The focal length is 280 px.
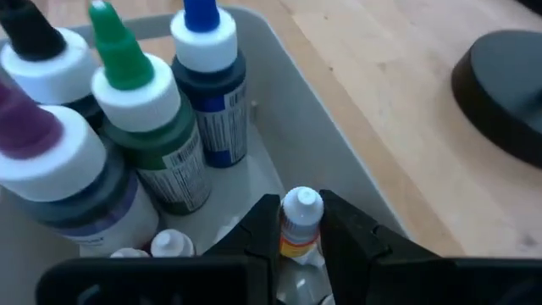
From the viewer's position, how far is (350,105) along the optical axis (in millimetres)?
229

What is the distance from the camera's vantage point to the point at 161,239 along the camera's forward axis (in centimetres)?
11.4

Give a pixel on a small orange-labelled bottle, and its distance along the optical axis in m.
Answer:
[299, 224], 0.092 m

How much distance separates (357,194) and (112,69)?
9.8 cm

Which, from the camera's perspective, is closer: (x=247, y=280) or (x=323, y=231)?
(x=247, y=280)

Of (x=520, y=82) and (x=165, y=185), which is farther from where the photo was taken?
(x=520, y=82)

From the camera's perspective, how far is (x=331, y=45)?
0.27 m

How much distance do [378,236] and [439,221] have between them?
0.461 feet

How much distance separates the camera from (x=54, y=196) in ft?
0.27

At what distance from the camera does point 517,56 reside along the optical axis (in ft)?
0.78

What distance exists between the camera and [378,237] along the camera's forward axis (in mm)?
68

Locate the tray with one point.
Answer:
[356, 182]

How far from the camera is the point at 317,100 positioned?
0.403 ft

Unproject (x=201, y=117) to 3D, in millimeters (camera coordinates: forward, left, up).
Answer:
(138, 36, 18)

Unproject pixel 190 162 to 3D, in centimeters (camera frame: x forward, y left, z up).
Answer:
(12.7, 3.8, -0.4)

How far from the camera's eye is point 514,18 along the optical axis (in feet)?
1.08

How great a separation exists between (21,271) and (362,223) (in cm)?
13.1

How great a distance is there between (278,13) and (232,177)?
8.09 inches

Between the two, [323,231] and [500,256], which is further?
[500,256]

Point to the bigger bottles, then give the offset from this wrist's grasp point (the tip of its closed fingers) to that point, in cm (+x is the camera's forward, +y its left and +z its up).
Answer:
(161, 144), offset (-0.3, 5.3, 2.2)
